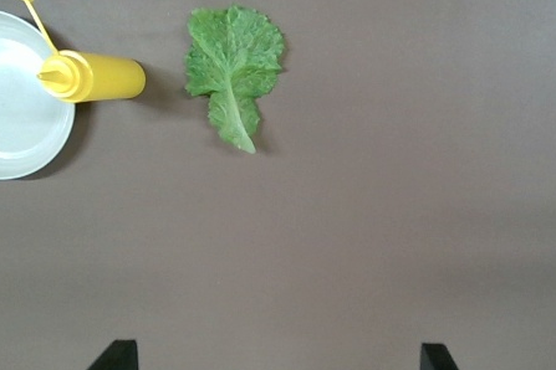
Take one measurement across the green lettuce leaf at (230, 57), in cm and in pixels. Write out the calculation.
Real span ~ 13.6 cm
Endpoints: (210, 121), (247, 9)
Span in the image = sqrt((247 - 210)**2 + (121 - 9)**2) = 118 px
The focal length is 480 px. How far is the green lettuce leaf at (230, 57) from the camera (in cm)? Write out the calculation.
Depth = focal length * real span / span in the image = 480 * 13.6 / 118 = 55.3 cm
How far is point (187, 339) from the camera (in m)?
0.64
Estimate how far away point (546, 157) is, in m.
0.58
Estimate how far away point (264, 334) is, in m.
0.63
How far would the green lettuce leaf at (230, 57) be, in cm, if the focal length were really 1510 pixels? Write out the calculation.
Depth = focal length * real span / span in the image = 1510 * 13.6 / 118 = 174.0 cm
